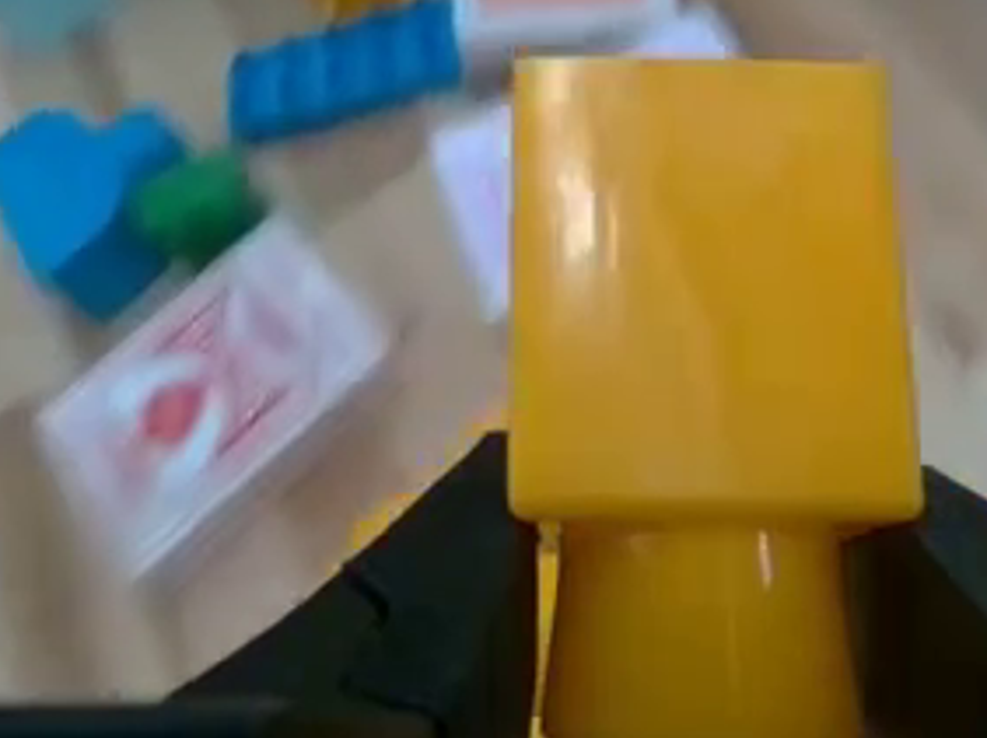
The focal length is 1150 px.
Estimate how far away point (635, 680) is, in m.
0.088
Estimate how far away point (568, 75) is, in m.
0.097
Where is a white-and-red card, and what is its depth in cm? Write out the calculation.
Location: (190, 421)
Endpoints: (85, 508), (342, 292)
Size in pixels = √((342 − 85)² + (508 − 292)²) = 336 px
Real size ≈ 9.2 cm
Depth = focal length × real size / size in pixels = 1150 × 9.2 / 336 = 31.5 cm
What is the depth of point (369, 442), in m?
0.322
